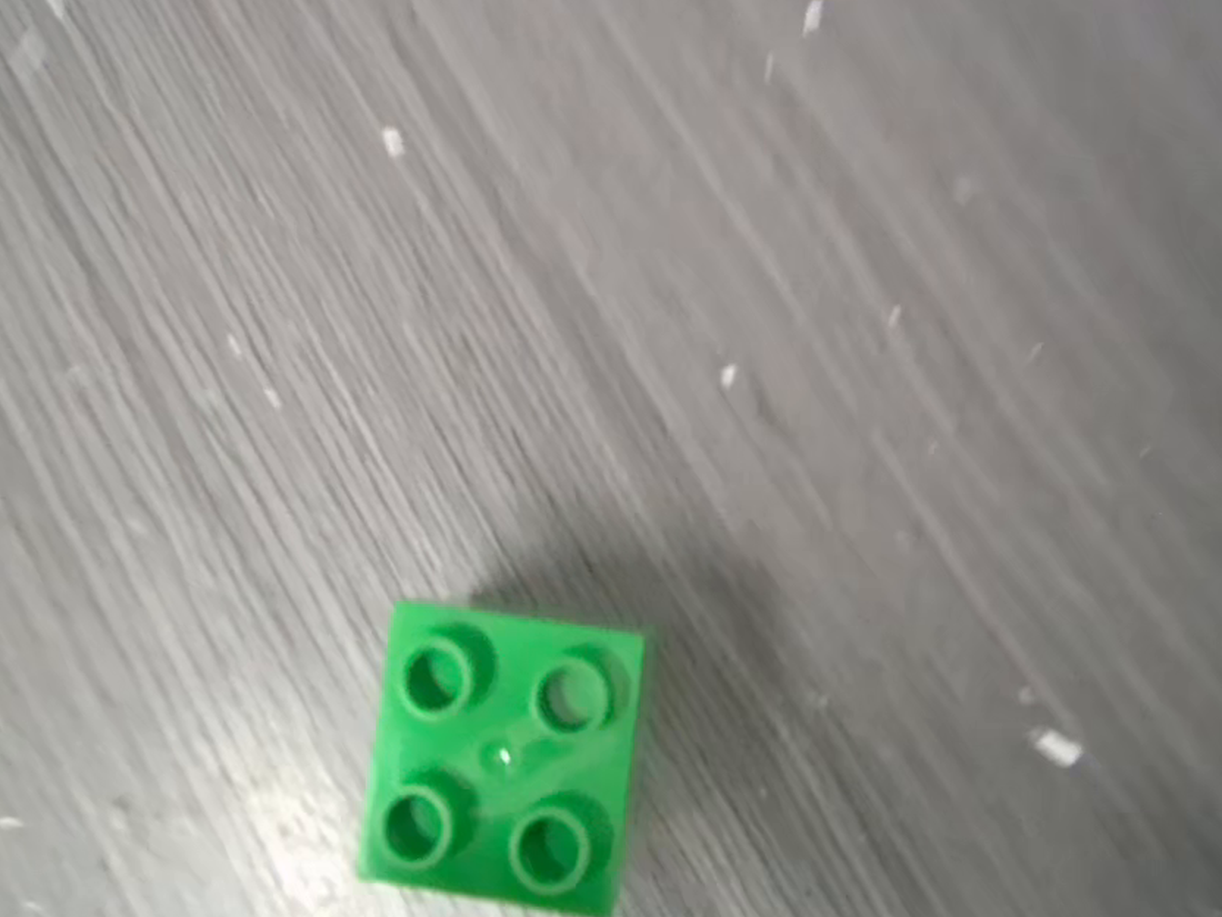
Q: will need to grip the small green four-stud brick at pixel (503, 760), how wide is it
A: 0.031 meters
